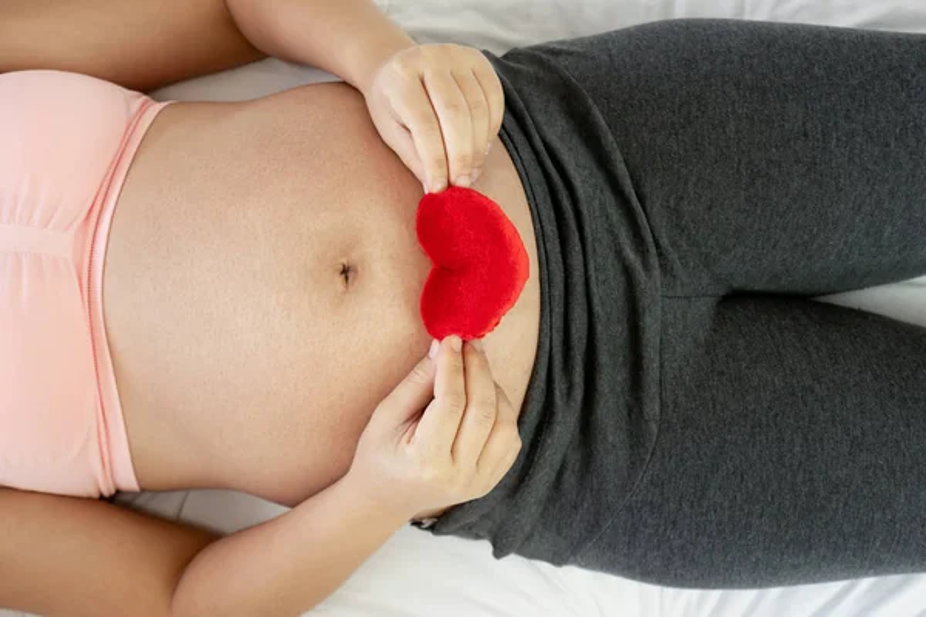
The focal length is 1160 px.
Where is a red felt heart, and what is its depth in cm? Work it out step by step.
Location: (468, 262)
Edges: (463, 188), (473, 338)
Span in the image = √((473 - 463)² + (338 - 188)²) = 150 px
Actual span ≈ 10.3 cm
Depth = focal length × actual span / span in the image = 1160 × 10.3 / 150 = 79.7 cm
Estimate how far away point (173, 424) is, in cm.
91.3
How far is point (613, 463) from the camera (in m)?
0.908
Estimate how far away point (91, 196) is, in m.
0.902
